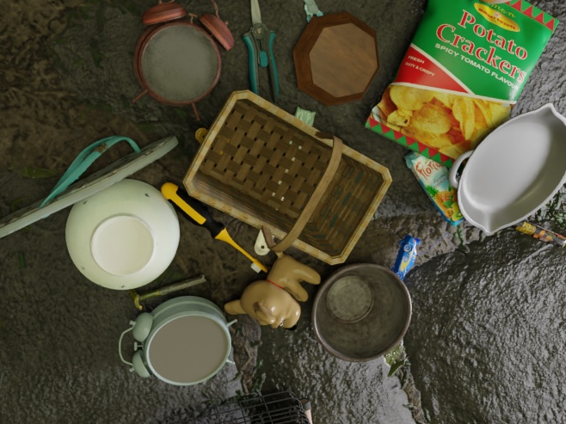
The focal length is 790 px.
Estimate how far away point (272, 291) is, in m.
1.04
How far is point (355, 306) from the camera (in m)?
1.10
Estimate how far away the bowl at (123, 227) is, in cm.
105.0
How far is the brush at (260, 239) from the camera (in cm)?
111.0
